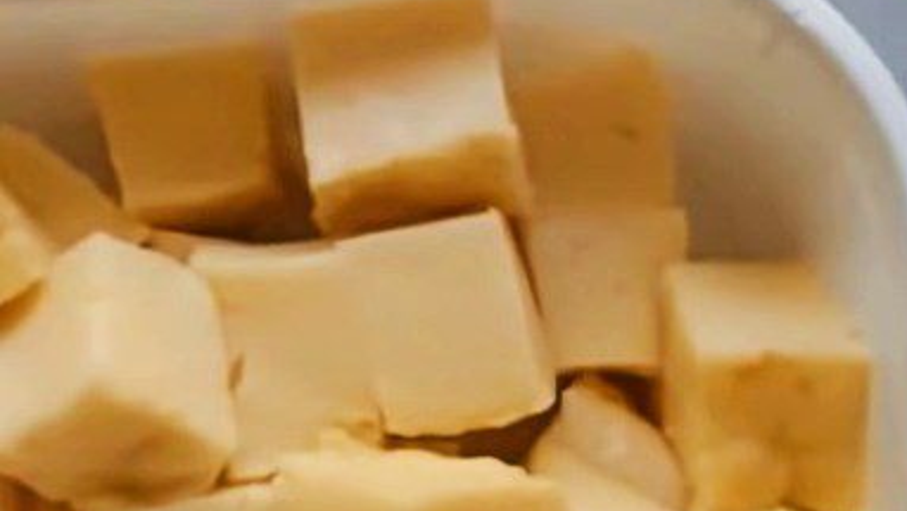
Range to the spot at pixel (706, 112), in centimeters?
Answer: Estimated at 60.9 cm.
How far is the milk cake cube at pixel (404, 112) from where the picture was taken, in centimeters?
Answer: Maybe 58.3 cm.
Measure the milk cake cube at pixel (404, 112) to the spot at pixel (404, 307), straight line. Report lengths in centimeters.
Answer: Roughly 2.7 cm in a straight line.
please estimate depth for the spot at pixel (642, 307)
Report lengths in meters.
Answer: 0.601 m or so.
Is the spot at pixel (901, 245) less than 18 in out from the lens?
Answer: No.
